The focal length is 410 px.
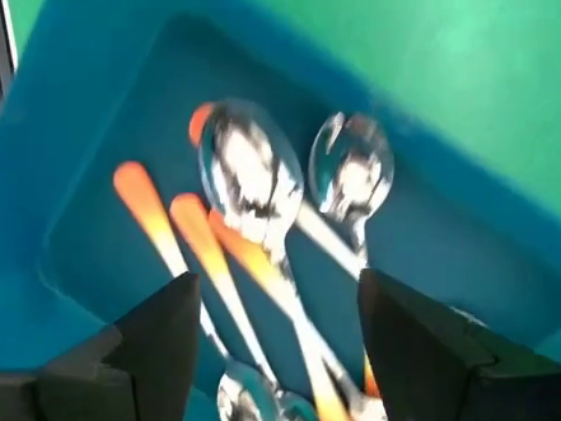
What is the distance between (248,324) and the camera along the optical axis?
21.7 cm

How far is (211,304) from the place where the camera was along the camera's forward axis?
0.216 meters

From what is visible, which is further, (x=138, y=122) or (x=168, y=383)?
(x=138, y=122)

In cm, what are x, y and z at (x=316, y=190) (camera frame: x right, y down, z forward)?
(1.6, -0.9, 19.6)

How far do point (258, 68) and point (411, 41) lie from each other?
6.6 centimetres

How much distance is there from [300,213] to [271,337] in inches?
2.72

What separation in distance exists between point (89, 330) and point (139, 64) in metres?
0.147

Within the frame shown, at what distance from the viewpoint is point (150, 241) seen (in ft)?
0.696

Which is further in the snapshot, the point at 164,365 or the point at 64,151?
the point at 64,151

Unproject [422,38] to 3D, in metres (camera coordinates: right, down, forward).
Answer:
(0.059, -0.073, 0.184)

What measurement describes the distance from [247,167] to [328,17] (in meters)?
0.074

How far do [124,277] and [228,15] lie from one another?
5.64 inches

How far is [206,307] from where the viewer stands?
8.54 inches

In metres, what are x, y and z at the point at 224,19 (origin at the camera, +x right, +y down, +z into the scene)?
(-0.026, -0.088, 0.189)

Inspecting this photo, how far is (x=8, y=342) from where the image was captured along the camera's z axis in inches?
7.45

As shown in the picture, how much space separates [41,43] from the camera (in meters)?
0.143

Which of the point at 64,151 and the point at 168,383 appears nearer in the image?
the point at 168,383

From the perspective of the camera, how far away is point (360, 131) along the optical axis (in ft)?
0.603

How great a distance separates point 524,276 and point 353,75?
0.395 feet

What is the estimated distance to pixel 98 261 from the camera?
0.217 metres

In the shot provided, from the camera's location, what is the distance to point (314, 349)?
21.6cm
